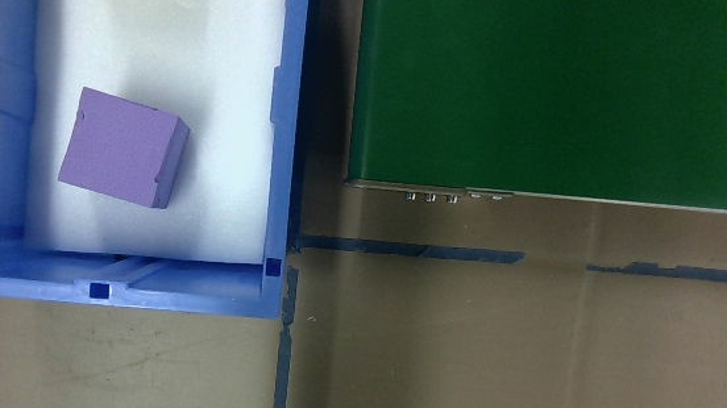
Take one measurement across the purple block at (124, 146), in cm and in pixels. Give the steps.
True size ≈ 6.1 cm
Endpoints: (110, 195), (138, 102)
Size in pixels = √((138 - 110)² + (195 - 102)²) = 97 px
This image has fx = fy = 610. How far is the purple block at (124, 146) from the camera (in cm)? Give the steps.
Distance from the camera = focal length · true size / size in pixels = 610 · 6.1 / 97 = 38.4 cm
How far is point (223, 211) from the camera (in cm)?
44.2
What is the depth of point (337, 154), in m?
0.473
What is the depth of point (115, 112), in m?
0.379
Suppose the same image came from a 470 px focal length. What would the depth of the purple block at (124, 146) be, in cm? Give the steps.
Distance from the camera = focal length · true size / size in pixels = 470 · 6.1 / 97 = 29.6 cm
